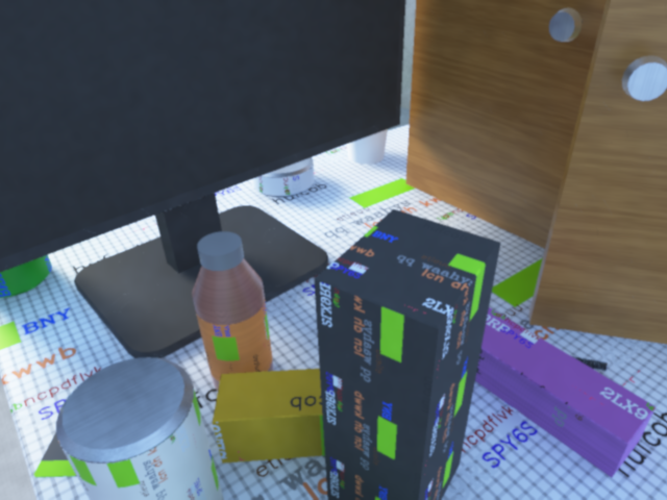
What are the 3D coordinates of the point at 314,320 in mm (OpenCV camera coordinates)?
(-18, 67, 502)

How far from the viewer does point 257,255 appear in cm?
57.4

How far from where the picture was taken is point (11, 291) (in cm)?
53.7

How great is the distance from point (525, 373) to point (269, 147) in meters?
0.33

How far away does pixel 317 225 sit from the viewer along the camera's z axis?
2.099ft

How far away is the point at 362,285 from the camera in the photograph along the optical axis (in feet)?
0.77

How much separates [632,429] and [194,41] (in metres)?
0.45

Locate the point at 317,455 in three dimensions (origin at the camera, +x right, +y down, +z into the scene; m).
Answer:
(-0.011, 0.148, 0.382)

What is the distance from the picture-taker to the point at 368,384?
0.845 feet

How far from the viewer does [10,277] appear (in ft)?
1.74

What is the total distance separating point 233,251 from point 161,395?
0.12 m

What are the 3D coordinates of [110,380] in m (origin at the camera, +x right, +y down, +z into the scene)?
(-0.117, 0.069, 0.290)

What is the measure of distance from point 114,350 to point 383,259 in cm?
32.6

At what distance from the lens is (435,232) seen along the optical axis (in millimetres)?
268

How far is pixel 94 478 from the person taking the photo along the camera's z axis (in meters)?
0.26

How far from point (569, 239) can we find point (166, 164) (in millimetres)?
354

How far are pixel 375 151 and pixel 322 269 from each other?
0.27 meters

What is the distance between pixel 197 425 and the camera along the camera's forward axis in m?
0.29
